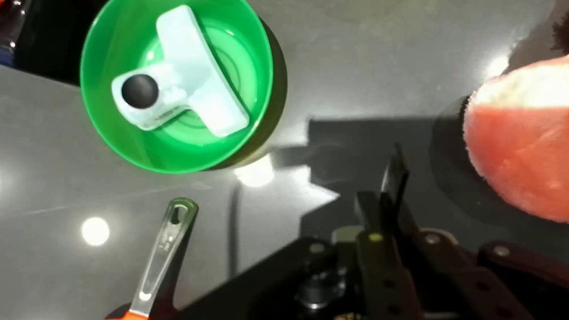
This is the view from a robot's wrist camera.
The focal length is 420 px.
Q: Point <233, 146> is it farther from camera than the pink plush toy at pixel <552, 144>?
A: Yes
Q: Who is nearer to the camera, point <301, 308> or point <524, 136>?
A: Point <301, 308>
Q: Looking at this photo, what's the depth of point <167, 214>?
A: 30.5 centimetres
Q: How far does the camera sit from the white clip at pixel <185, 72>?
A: 27.3 centimetres
